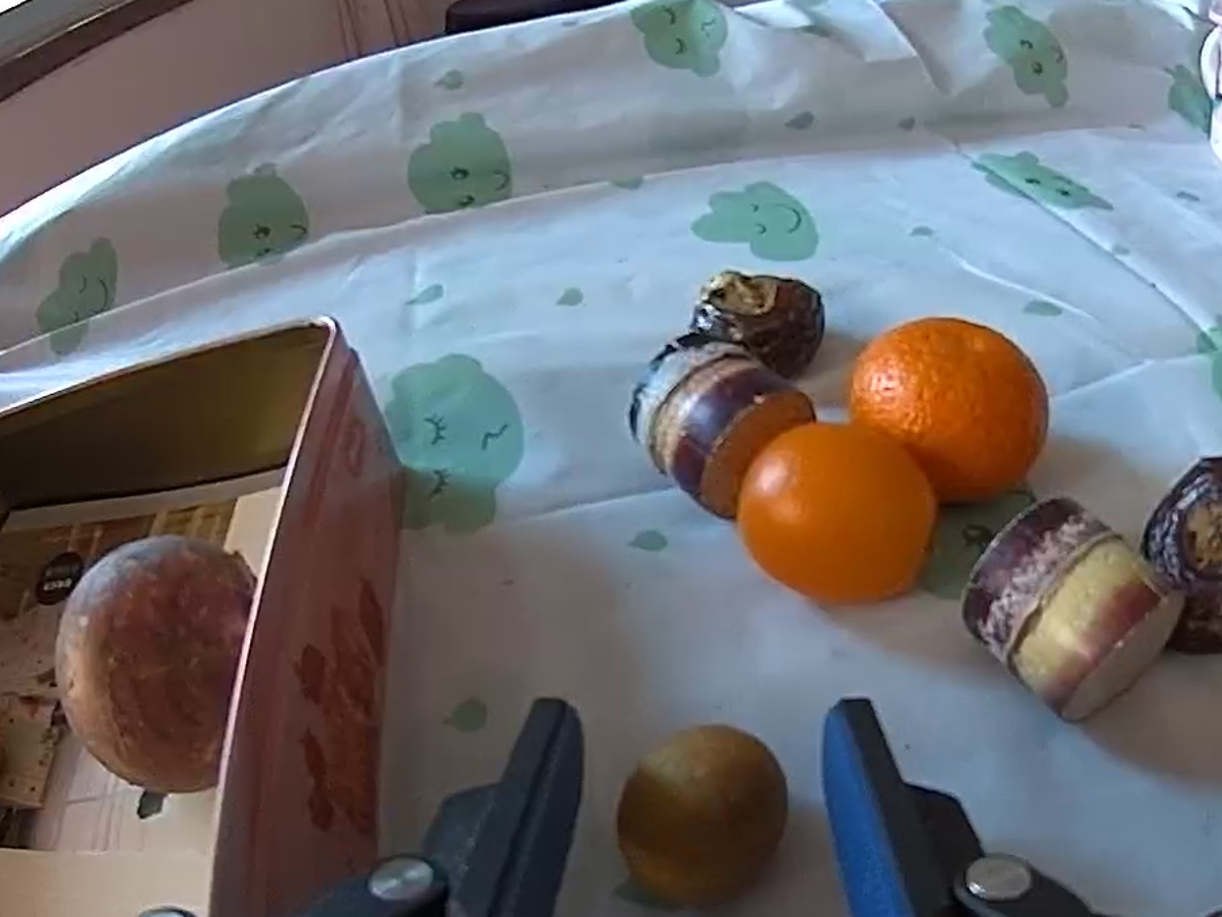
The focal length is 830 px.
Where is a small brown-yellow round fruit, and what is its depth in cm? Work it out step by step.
Position in the image: (704, 814)
Edges: (617, 816), (787, 816)
Apparent size = 787 − 617 = 170 px
True size ≈ 2.6 cm
Depth = focal length × true size ÷ apparent size = 830 × 2.6 ÷ 170 = 12.7 cm
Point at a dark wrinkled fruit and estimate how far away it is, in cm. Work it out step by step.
Position in the image: (759, 303)
Edges: (700, 295), (821, 340)
Apparent size = √((821 − 700)² + (340 − 295)²) = 129 px
True size ≈ 3.5 cm
Depth = focal length × true size ÷ apparent size = 830 × 3.5 ÷ 129 = 22.5 cm
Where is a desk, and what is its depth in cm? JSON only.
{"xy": [995, 158], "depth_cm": 32.9}
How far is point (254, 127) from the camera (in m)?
0.309
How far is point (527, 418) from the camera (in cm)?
21.5
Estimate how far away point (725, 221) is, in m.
0.298
